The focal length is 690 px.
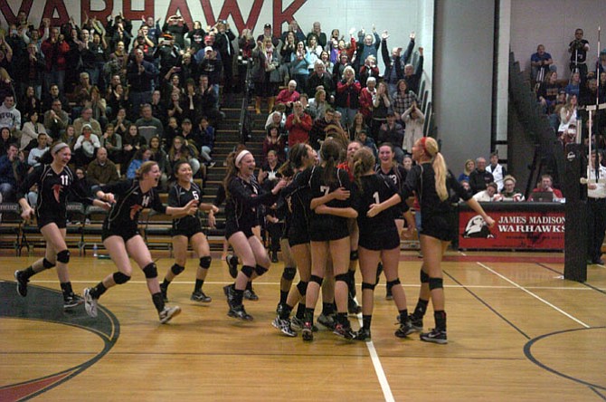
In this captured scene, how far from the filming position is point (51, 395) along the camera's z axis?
5.40 m

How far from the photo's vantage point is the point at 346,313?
7.12 meters

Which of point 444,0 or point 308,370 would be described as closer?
point 308,370

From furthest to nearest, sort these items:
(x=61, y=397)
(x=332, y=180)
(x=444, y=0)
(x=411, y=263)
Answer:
1. (x=444, y=0)
2. (x=411, y=263)
3. (x=332, y=180)
4. (x=61, y=397)

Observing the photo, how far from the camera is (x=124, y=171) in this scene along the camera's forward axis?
52.5 feet

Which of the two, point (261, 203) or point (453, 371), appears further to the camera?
point (261, 203)

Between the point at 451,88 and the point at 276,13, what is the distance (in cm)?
644

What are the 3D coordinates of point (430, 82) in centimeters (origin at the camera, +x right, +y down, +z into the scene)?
(357, -331, 1941)

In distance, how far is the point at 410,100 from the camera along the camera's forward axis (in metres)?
17.3

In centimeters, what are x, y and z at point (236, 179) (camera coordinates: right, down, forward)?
(-78, -25, 812)

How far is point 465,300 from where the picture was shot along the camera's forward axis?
9719mm

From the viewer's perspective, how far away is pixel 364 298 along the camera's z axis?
279 inches

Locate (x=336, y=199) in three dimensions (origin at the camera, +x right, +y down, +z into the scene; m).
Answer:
(0.34, -0.01, 6.92)

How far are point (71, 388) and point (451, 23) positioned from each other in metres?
16.0

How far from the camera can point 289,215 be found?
8586 millimetres

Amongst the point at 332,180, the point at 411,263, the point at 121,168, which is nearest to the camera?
the point at 332,180

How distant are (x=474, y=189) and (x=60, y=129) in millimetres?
9998

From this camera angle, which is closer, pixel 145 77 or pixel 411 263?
pixel 411 263

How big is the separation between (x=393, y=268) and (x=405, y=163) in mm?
7748

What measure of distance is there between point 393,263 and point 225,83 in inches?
532

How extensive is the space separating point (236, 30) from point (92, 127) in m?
7.28

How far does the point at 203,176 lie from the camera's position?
16.3 meters

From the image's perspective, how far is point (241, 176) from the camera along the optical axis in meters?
8.25
